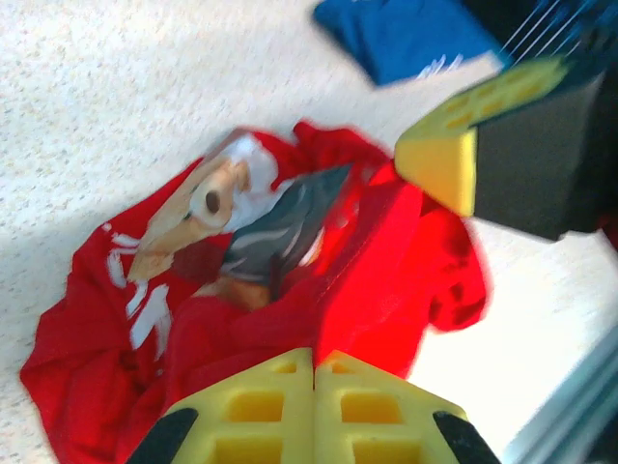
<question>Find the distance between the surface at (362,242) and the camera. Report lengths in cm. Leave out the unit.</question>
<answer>12.9</answer>
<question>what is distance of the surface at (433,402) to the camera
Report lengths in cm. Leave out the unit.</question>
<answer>6.6</answer>
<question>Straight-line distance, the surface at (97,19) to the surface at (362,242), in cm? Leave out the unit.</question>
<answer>46.7</answer>
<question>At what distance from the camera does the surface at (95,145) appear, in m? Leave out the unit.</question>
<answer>0.356</answer>
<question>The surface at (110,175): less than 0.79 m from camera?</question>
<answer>Yep</answer>
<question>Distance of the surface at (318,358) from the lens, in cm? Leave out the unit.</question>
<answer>8.2</answer>
